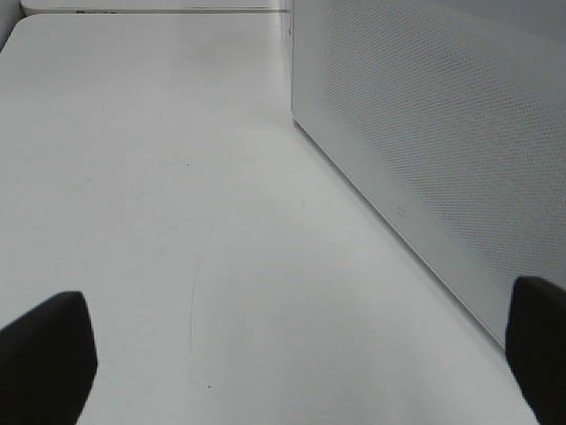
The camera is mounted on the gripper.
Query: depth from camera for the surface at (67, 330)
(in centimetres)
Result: Its depth is about 11.0 cm.
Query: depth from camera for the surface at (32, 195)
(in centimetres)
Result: Its depth is about 49.6 cm.
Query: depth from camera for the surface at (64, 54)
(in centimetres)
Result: Its depth is about 64.9 cm.
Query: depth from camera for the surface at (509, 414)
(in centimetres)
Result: Its depth is about 35.7 cm.
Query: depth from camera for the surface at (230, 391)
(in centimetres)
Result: Its depth is about 37.0 cm.
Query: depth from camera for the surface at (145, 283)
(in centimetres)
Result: Its depth is about 43.0 cm.
